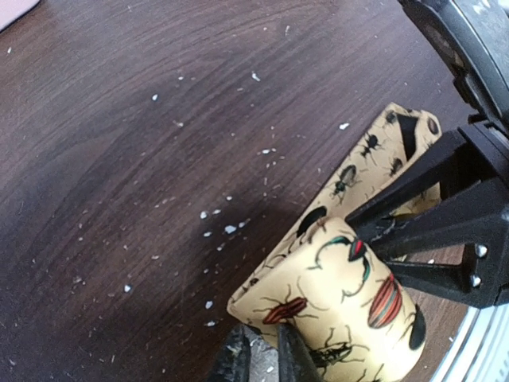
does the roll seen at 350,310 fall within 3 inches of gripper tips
yes
